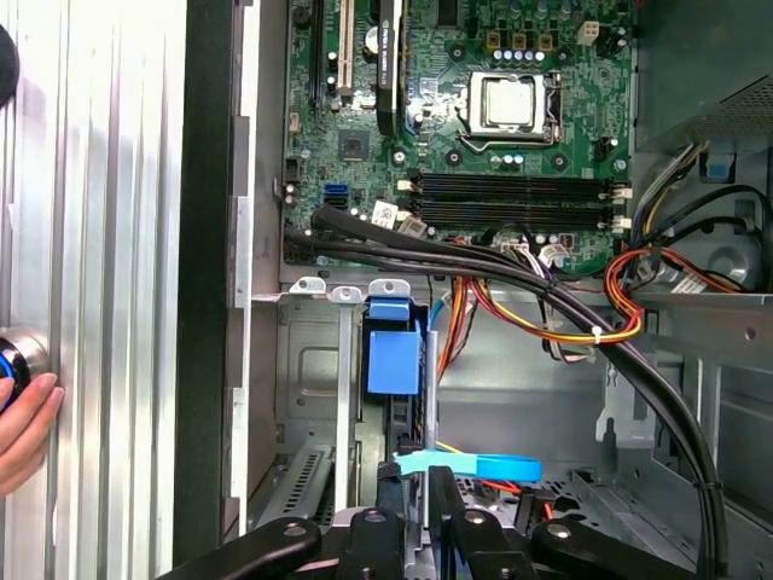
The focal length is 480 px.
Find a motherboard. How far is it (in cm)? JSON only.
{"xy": [449, 120], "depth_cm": 34.0}
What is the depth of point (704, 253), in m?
0.349
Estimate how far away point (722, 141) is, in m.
0.320
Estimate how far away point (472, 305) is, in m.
0.357
